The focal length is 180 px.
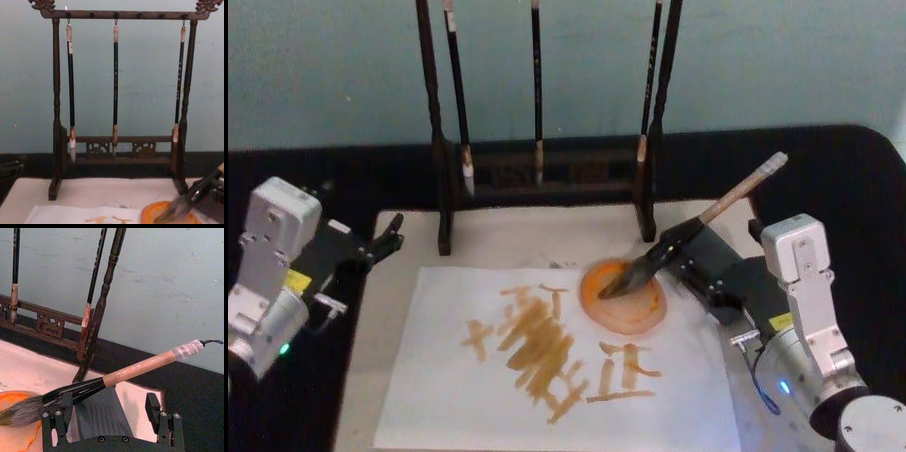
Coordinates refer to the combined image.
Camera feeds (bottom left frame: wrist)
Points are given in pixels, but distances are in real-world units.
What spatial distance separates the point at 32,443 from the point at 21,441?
0.45 inches

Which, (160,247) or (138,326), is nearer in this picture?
(160,247)

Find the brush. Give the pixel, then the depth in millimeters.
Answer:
(135,368), 203 millimeters

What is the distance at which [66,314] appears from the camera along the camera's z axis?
29.4 cm

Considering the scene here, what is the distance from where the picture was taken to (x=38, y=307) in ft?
0.96

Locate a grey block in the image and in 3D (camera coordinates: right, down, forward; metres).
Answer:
(97,410), at (-0.017, 0.083, 0.215)

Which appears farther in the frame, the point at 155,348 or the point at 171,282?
the point at 155,348

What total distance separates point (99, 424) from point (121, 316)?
30.6 cm

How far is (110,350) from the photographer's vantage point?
442 mm

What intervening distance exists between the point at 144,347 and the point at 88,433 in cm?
32.7

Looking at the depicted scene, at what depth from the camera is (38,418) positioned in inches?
7.29

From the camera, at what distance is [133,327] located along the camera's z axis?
469 millimetres

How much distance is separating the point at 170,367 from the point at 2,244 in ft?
1.67

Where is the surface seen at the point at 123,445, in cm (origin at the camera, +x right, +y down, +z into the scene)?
(0.6, 5.7, 9.9)

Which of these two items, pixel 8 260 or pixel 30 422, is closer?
pixel 30 422

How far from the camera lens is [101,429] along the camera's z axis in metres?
0.20

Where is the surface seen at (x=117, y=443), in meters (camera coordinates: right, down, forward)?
(0.003, 0.057, 0.100)

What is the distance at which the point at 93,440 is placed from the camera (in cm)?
10.1

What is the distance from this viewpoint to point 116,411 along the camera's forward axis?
0.22 meters
